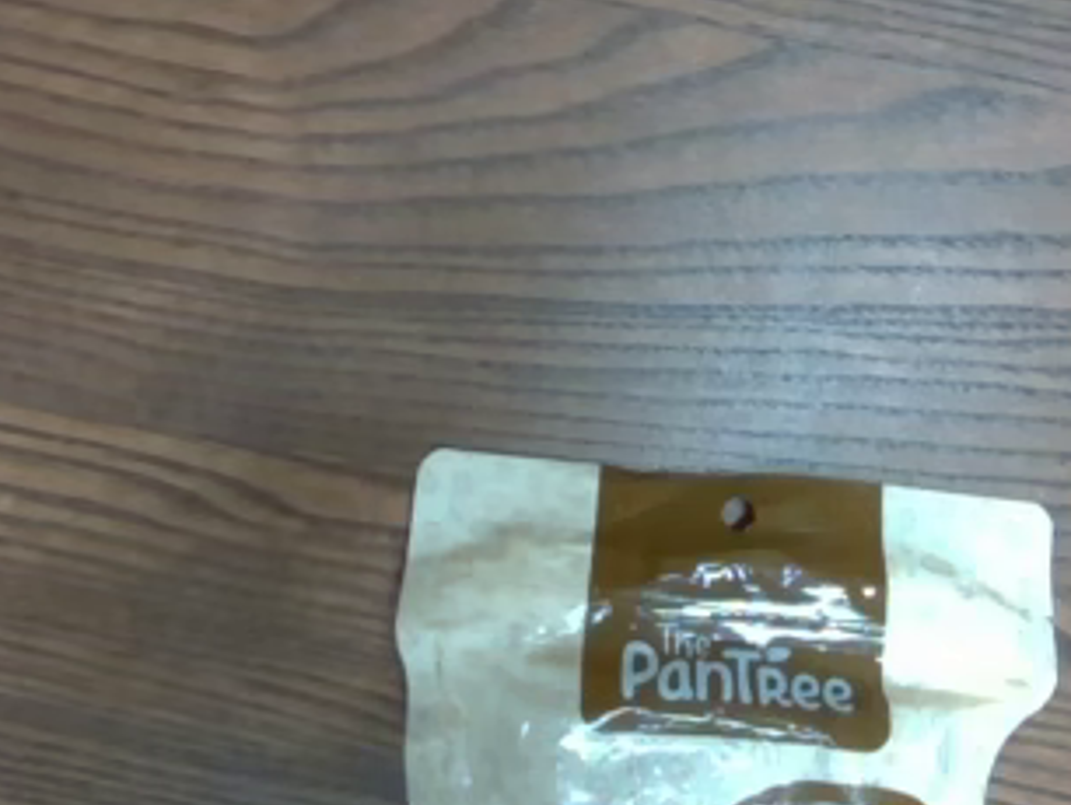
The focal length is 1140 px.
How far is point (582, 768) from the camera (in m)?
0.26
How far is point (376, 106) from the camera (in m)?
0.27
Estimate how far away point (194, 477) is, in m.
0.28
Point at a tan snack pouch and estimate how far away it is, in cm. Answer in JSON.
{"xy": [729, 656], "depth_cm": 26.0}
